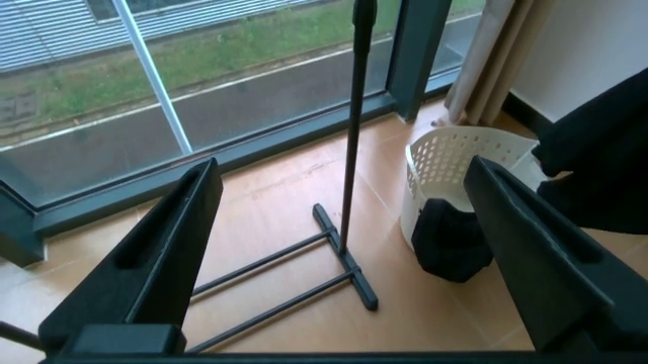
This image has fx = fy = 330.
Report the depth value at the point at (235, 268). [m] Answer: 1.026 meters
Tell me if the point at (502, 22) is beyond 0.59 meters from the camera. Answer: yes
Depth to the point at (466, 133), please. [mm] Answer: 1027 millimeters
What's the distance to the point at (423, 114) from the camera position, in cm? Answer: 142.3 centimeters
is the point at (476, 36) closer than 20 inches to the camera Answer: no
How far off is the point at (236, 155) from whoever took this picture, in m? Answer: 1.191 meters
